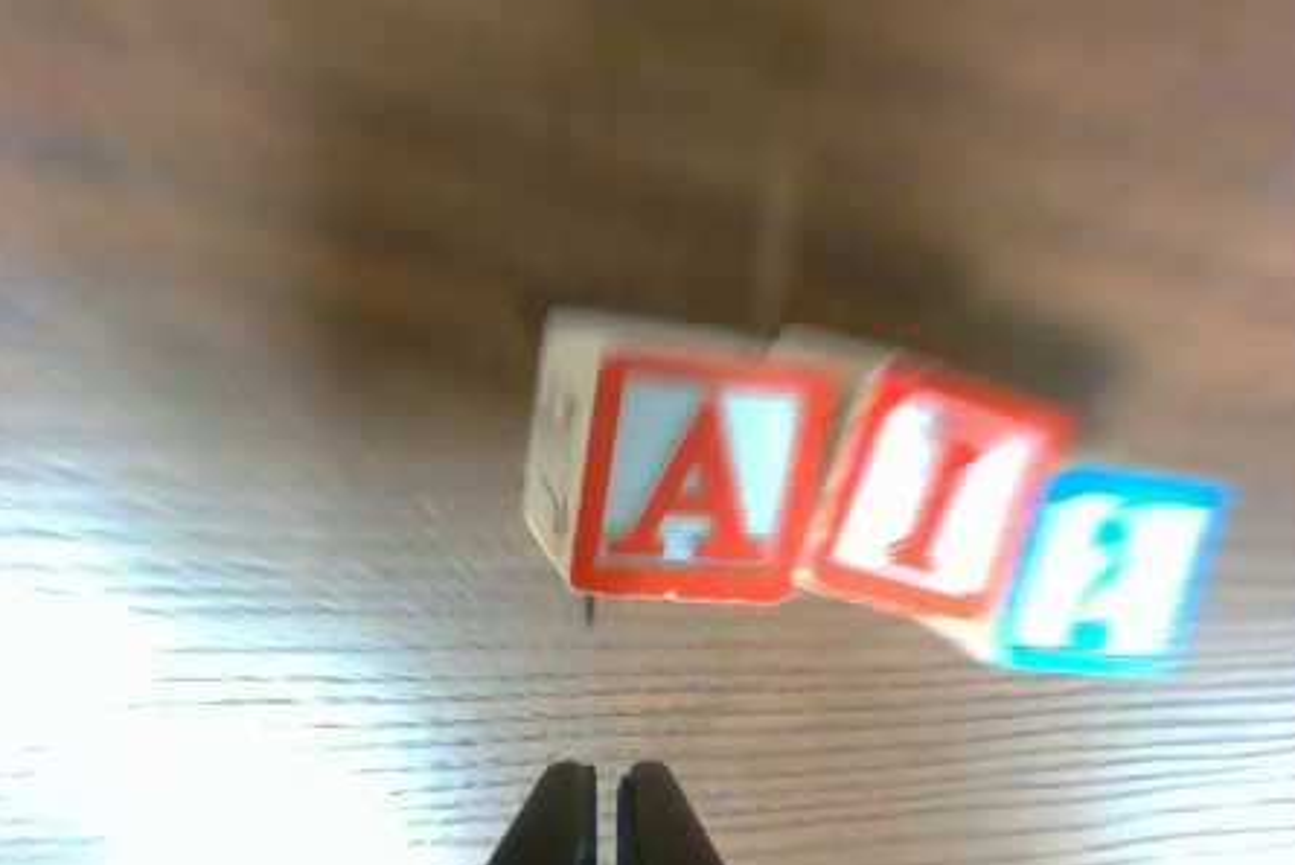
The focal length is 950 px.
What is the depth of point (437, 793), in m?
0.151
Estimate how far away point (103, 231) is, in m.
0.120
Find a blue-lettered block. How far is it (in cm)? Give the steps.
Location: (1127, 522)
Opposite edges: (1077, 672), (1144, 473)
Apparent size = √((1144 − 1077)² + (672 − 473)²) = 210 px
Physical size ≈ 3.1 cm
Depth = focal length × physical size / apparent size = 950 × 3.1 / 210 = 14.0 cm
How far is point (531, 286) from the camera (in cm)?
13.6
